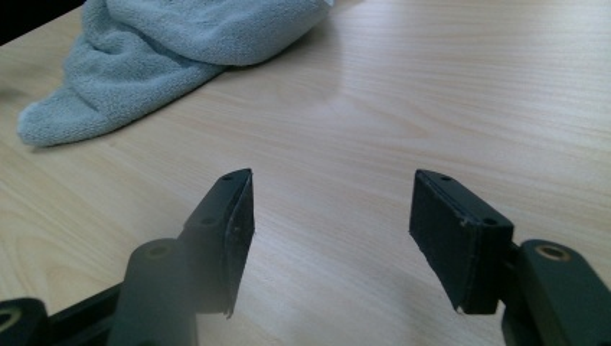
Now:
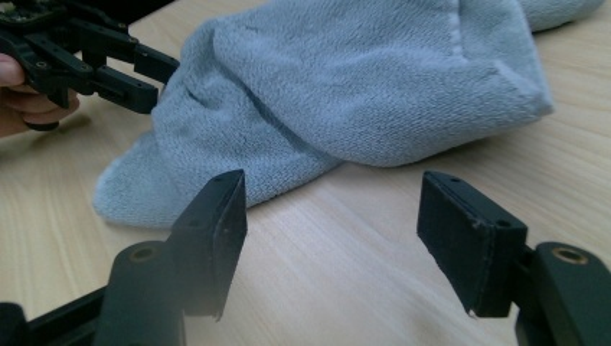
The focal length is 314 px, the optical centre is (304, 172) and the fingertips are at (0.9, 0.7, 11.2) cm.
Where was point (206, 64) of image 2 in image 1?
[104, 23]
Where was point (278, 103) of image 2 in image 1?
[164, 34]
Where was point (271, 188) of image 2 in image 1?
[171, 92]
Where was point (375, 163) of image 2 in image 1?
[241, 62]
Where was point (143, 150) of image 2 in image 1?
[58, 95]
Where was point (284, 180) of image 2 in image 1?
[179, 87]
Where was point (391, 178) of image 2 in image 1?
[254, 73]
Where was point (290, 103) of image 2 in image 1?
[172, 32]
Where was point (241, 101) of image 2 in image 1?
[136, 41]
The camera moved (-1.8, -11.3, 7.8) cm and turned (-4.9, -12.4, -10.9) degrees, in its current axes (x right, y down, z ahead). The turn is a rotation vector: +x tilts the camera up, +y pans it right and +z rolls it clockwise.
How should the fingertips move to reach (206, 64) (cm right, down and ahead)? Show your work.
In image 1: (104, 23)
Lens distortion: small
Corrected for the turn = (104, 23) rotated by (4.9, 12.4, 10.9) degrees = (213, -23)
Disparity in y = -23 - 64 = -87 px
Pixels from centre = -23 - 172 = -195 px
Depth = (focal length * move down - pixels from centre * move ahead) / disparity = (314 * (-11.3) - (-195) * 7.8) / (-87) = (-3548.2 - (-1521)) / (-87) = -2027.2 / (-87) = 23.3 cm
Right of the camera = (x - centre x) * depth / focal length = (206 - 304) * 23.3 / 314 = -7.3 cm
Down from the camera = (y - centre y) * depth / focal length = (64 - 172) * 23.3 / 314 = -8.0 cm
Offset = (right, down, depth) - fingertips = (-7.3, -8.0, 23.3) - (0.9, 0.7, 11.2) = (-8.2, -8.7, 12.1) cm
Between the fingers? no
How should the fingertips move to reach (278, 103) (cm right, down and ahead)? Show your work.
In image 1: (164, 34)
Lens distortion: small
Corrected for the turn = (164, 34) rotated by (4.9, 12.4, 10.9) degrees = (265, -7)
Disparity in y = -7 - 103 = -110 px
Pixels from centre = -7 - 172 = -179 px
Depth = (focal length * move down - pixels from centre * move ahead) / disparity = (314 * (-11.3) - (-179) * 7.8) / (-110) = (-3548.2 - (-1396.2)) / (-110) = -2152 / (-110) = 19.6 cm
Right of the camera = (x - centre x) * depth / focal length = (278 - 304) * 19.6 / 314 = -1.6 cm
Down from the camera = (y - centre y) * depth / focal length = (103 - 172) * 19.6 / 314 = -4.3 cm
Offset = (right, down, depth) - fingertips = (-1.6, -4.3, 19.6) - (0.9, 0.7, 11.2) = (-2.5, -5.0, 8.4) cm
Between the fingers? no
